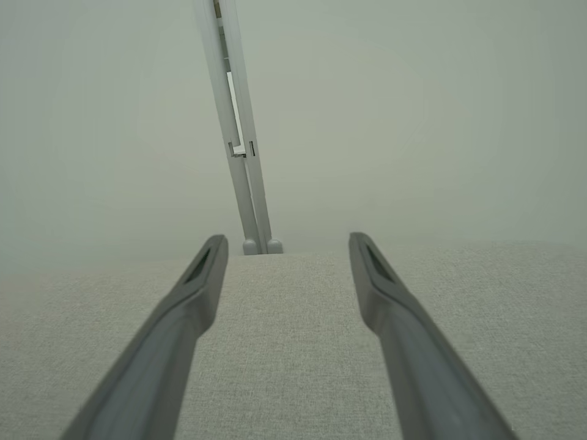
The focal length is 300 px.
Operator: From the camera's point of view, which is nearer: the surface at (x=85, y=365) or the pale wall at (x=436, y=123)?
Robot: the surface at (x=85, y=365)
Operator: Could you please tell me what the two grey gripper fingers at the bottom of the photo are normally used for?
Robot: They are normally used for grasping and holding objects.
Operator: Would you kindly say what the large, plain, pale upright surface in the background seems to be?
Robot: It seems to be a wall or partition.
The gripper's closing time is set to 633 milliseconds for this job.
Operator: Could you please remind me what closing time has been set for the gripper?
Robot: The gripper's closing time is set to 633 milliseconds.
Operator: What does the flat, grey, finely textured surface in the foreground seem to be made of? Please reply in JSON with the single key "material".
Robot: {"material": "fabric"}
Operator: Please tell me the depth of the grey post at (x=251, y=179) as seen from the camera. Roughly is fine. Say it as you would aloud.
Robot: thirty inches
